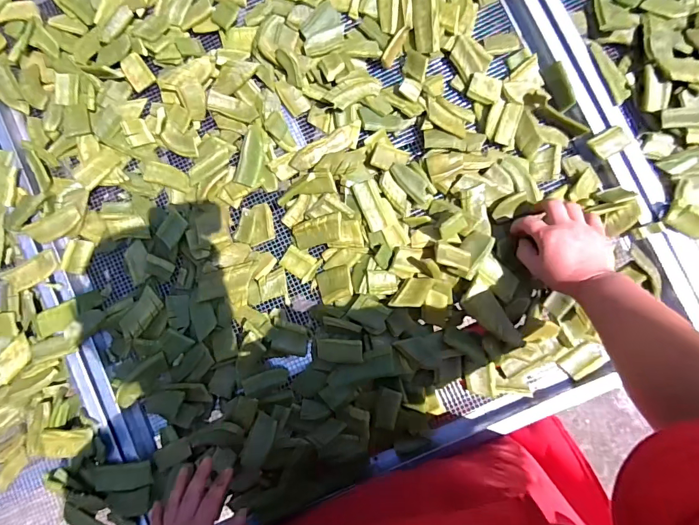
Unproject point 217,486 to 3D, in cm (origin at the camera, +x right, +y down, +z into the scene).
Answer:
(-13.7, 23.1, 41.3)

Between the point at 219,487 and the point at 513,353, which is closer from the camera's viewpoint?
the point at 219,487

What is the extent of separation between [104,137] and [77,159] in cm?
4.6

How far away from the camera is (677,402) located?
316 millimetres

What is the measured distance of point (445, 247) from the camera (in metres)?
0.52

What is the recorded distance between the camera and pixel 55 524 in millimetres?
510

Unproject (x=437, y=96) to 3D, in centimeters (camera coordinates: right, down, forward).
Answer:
(11.6, -22.3, 54.9)

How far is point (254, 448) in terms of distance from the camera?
1.661 ft

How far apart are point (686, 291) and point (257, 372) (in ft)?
1.84

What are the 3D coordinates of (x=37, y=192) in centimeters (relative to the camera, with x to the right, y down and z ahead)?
(-41.9, -9.3, 51.5)

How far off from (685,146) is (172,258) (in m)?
0.69

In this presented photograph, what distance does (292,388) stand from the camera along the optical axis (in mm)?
548

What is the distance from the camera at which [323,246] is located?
0.56 m

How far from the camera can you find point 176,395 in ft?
1.68

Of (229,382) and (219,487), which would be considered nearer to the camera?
(219,487)

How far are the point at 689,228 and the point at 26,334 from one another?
0.85m

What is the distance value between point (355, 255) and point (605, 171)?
34.8 centimetres

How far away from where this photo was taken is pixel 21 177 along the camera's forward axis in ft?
1.65

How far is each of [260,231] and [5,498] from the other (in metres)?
0.48

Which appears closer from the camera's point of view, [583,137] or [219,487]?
[219,487]

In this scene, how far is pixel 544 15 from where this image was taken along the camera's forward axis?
541 millimetres
